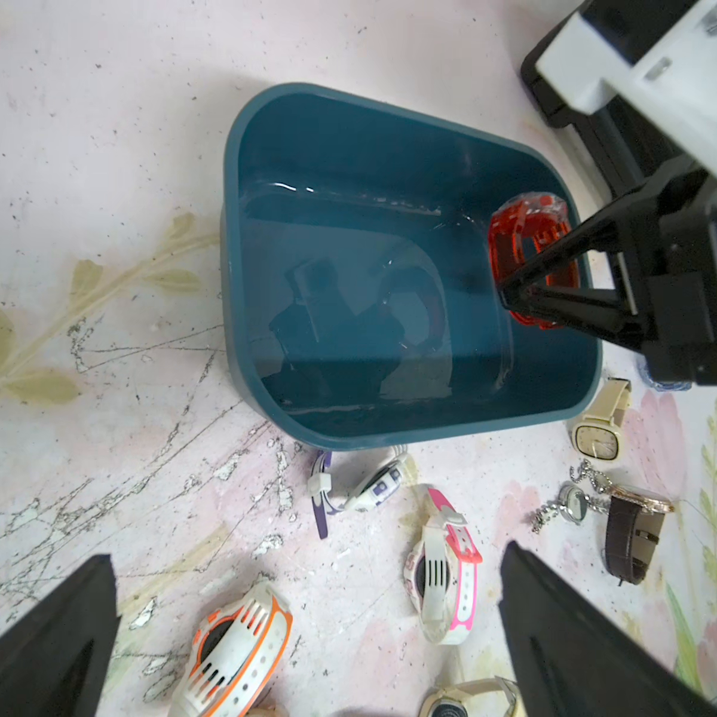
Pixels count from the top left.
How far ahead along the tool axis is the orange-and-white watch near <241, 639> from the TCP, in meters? 0.045
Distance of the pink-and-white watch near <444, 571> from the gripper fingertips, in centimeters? 17.0
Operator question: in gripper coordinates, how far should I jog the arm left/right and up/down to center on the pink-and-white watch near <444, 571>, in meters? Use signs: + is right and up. (0.077, -0.122)
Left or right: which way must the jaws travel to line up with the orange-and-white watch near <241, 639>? left
